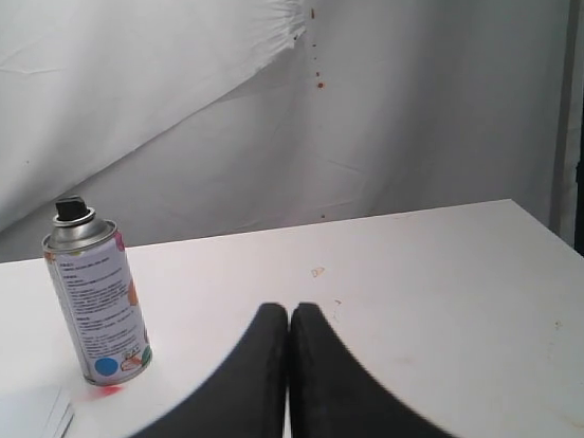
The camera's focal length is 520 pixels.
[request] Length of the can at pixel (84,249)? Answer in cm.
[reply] 16.2 centimeters.
